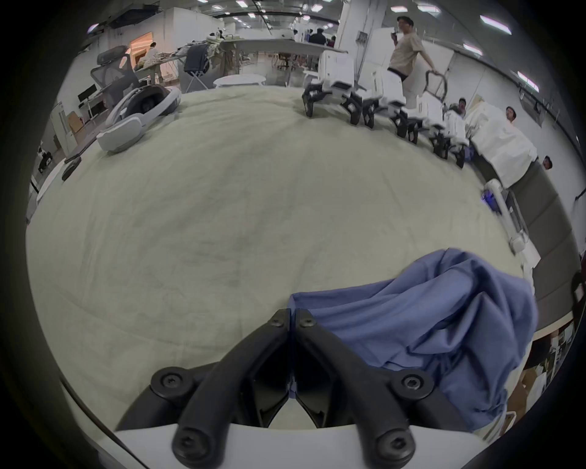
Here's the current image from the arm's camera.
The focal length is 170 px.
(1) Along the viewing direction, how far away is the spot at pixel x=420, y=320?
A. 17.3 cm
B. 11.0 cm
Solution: B. 11.0 cm
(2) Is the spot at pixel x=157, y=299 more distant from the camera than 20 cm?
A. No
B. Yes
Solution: A. No
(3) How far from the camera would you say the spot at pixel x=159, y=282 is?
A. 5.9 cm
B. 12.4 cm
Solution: B. 12.4 cm
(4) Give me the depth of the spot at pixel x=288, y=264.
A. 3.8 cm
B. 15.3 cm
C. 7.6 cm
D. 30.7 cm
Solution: B. 15.3 cm
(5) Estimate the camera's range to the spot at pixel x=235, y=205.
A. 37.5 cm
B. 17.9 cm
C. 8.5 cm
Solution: B. 17.9 cm
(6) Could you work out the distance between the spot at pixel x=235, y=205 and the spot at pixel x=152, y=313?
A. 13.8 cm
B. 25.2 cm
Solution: A. 13.8 cm
